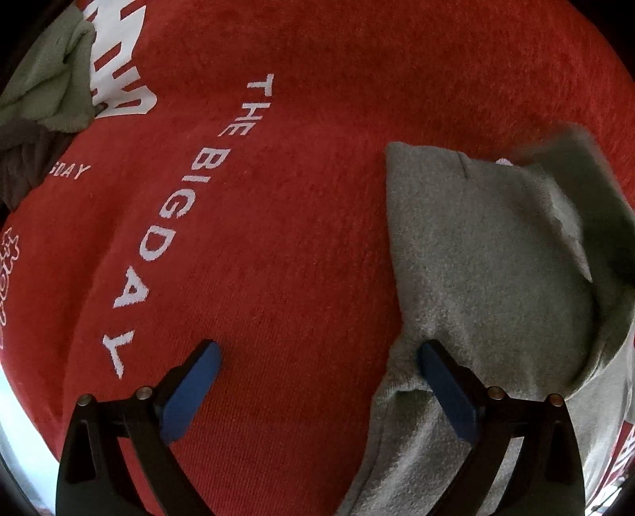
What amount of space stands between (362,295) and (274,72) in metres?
0.216

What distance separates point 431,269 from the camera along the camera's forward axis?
0.407 feet

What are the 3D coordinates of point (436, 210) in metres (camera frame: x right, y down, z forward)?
(0.073, -0.038, 0.140)

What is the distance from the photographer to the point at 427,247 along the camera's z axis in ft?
0.426

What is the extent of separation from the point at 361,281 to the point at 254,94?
8.55 inches

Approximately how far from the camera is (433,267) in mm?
125

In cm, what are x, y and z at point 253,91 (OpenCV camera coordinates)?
(-6.9, -18.3, 19.5)

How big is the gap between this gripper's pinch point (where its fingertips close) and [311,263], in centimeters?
4.0

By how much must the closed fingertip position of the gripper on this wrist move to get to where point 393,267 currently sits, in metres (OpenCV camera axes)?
(0.041, -0.036, 0.003)

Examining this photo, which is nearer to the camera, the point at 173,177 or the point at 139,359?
the point at 139,359

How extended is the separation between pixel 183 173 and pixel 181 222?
5.4cm

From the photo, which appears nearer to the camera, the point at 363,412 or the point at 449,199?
the point at 363,412

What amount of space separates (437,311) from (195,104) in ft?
1.029

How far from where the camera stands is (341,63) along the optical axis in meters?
0.151

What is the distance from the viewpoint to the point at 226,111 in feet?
0.676

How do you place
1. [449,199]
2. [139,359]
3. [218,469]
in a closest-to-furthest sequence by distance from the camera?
[218,469]
[139,359]
[449,199]

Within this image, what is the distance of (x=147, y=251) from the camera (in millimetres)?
143

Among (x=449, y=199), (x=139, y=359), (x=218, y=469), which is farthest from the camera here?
(x=449, y=199)

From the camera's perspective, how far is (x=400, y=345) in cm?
11.1

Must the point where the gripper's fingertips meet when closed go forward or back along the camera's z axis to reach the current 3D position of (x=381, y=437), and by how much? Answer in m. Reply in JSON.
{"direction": "back", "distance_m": 0.037}

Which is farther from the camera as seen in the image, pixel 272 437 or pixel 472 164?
pixel 472 164

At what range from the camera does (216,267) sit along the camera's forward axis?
0.140 metres

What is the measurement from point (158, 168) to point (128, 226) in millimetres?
65

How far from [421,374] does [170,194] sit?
0.690 ft

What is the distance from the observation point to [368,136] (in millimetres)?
186

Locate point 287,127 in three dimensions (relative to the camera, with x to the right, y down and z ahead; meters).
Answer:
(-0.029, -0.128, 0.192)

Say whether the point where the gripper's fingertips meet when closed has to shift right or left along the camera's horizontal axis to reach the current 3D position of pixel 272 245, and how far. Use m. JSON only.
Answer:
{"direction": "left", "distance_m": 0.029}
